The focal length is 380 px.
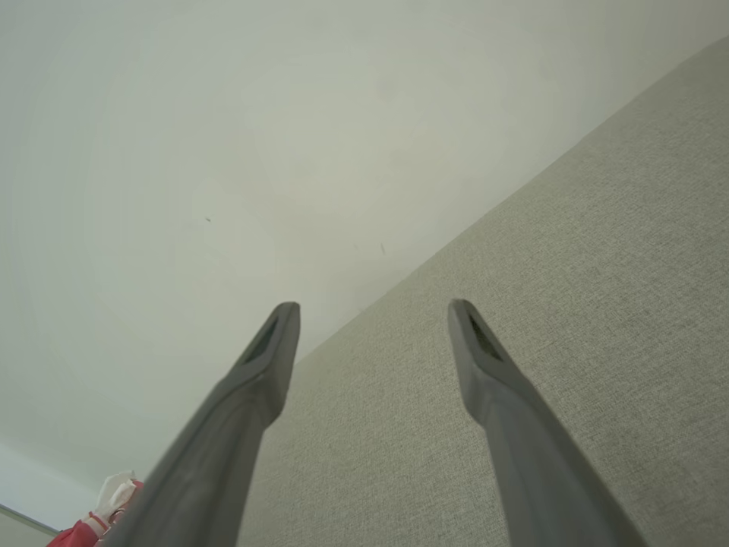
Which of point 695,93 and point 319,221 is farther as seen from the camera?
point 319,221

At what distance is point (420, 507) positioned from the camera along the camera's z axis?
22.4 centimetres

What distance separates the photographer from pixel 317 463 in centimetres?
32.7

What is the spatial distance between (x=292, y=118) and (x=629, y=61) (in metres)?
0.500

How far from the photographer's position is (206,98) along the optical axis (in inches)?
22.47

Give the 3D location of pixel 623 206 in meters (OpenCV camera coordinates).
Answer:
(0.196, -0.051, 0.268)

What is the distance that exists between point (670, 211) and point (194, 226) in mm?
666

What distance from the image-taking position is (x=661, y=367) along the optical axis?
0.572 feet

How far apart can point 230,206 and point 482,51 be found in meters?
0.463

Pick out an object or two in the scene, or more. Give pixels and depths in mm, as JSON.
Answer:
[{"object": "red-and-white garment", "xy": [99, 525], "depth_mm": 465}]

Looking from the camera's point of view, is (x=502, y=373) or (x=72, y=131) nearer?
(x=502, y=373)

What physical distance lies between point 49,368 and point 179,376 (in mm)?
308

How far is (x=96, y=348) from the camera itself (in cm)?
82.1

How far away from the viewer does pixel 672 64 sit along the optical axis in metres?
0.493

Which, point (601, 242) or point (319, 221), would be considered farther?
point (319, 221)

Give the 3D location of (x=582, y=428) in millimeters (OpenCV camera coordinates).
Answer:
(112, 80, 183)

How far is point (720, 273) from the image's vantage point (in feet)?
0.596

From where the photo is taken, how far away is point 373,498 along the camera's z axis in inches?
10.01
